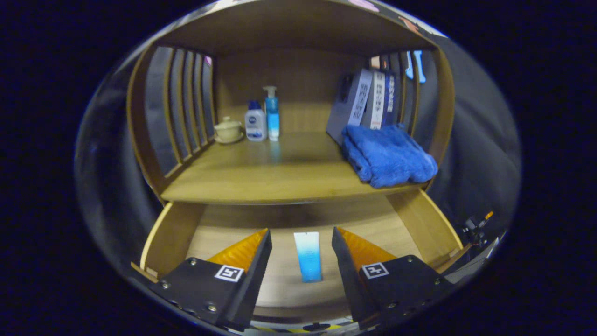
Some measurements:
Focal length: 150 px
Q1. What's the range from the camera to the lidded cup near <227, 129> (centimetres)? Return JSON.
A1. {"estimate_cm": 38.6}

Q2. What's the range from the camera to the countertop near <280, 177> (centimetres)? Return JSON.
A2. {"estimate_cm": 27.1}

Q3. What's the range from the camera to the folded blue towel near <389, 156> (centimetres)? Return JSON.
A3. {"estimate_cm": 23.3}

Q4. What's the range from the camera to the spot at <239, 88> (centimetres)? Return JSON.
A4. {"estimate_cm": 39.9}

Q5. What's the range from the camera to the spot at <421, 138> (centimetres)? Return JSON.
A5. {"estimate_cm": 69.2}

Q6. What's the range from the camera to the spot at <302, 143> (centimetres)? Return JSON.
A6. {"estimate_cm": 41.7}

